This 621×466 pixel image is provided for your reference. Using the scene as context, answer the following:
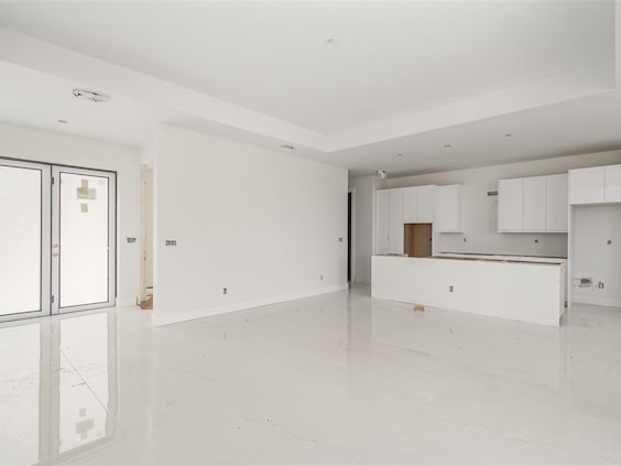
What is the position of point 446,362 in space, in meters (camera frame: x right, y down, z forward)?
(1.31, 1.25, 3.29)

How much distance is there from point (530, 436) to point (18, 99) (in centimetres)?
583

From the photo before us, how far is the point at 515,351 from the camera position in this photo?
11.8 feet

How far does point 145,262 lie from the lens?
21.1 feet

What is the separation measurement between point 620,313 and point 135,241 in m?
8.14

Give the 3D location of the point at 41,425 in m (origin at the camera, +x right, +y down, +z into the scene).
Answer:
(-1.75, 1.26, 2.28)

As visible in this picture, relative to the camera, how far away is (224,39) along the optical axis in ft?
10.5

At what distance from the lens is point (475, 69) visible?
369 cm

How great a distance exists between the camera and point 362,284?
8.48m

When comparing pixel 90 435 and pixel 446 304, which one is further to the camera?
pixel 446 304

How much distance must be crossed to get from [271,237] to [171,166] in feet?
6.89

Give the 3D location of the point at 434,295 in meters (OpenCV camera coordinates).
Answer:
(2.13, 1.08, 5.86)

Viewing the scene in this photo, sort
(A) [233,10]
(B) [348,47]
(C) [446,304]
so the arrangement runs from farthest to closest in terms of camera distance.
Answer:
(C) [446,304]
(B) [348,47]
(A) [233,10]

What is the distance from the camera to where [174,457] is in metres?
1.93

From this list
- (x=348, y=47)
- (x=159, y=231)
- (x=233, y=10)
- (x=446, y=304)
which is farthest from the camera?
(x=446, y=304)

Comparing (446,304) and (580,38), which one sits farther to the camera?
(446,304)

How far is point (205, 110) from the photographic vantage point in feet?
14.8

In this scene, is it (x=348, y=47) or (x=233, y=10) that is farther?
(x=348, y=47)

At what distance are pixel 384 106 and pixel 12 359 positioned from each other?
5.18m

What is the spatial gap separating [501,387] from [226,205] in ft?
14.3

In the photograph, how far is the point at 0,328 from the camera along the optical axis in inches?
181

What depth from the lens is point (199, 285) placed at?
17.1 feet

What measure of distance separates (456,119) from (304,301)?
3924 mm
